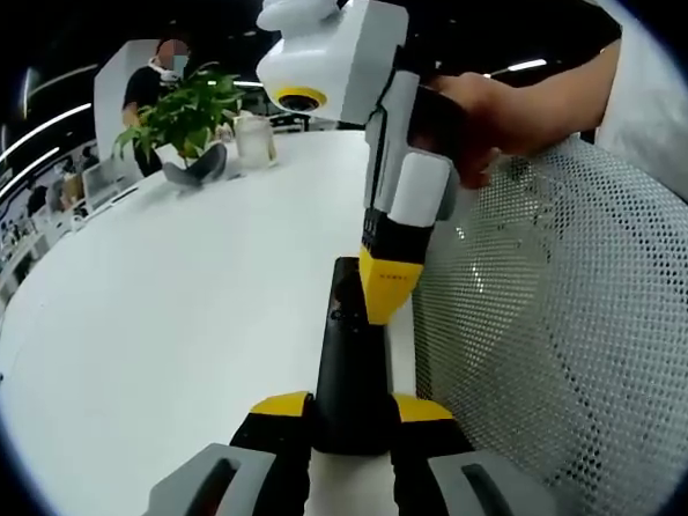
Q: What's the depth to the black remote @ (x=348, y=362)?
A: 4.9 in
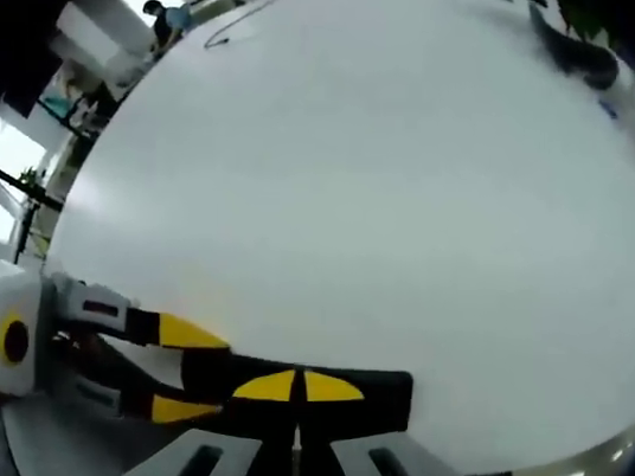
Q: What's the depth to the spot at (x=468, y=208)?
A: 5.7 in
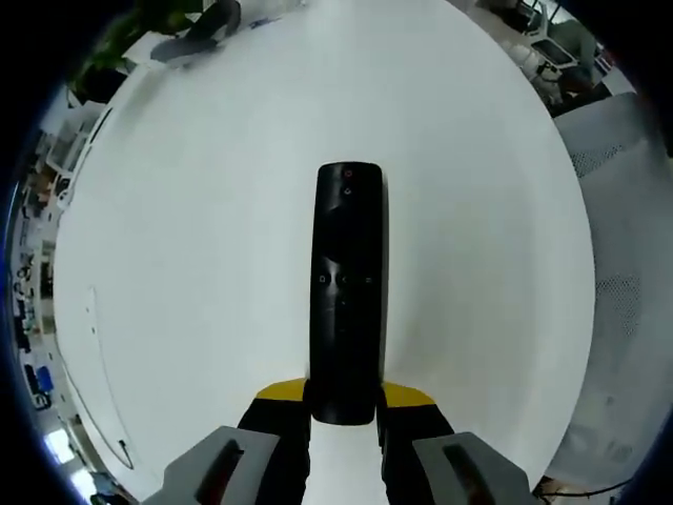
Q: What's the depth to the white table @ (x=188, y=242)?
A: 5.3 in
